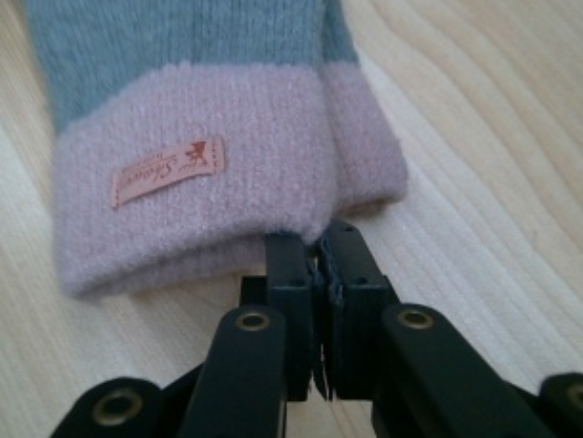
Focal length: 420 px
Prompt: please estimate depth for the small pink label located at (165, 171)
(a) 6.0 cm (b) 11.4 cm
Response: b

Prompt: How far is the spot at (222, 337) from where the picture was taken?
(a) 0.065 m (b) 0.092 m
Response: a

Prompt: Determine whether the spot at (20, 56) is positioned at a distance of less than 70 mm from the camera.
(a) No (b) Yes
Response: a

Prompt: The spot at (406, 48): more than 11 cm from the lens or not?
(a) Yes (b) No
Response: a

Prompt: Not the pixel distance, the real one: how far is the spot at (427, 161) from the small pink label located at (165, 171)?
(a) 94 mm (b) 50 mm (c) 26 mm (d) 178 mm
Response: a

